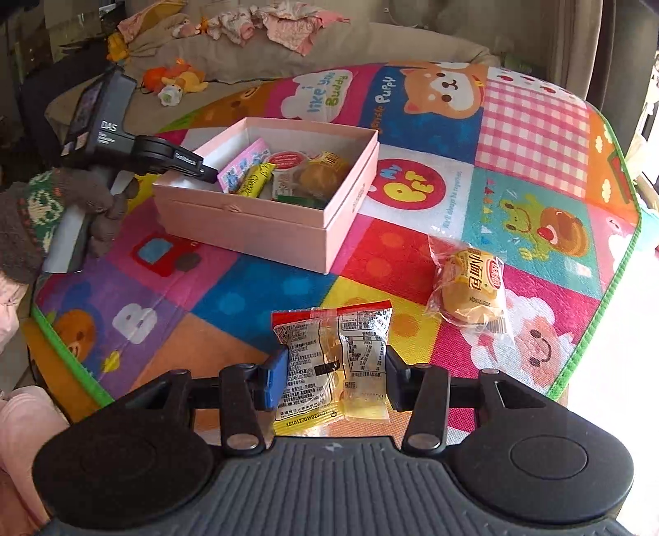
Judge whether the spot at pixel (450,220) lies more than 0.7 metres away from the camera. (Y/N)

N.

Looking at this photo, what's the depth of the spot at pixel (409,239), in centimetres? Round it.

The depth is 32 centimetres.

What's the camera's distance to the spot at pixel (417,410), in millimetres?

The spot at pixel (417,410) sits about 69 millimetres away.

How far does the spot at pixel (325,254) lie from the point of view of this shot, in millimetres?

Depth: 266 millimetres.

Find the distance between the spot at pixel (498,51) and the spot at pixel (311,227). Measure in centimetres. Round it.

Close to 125 centimetres.

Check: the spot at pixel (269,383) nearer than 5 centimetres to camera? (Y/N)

N.

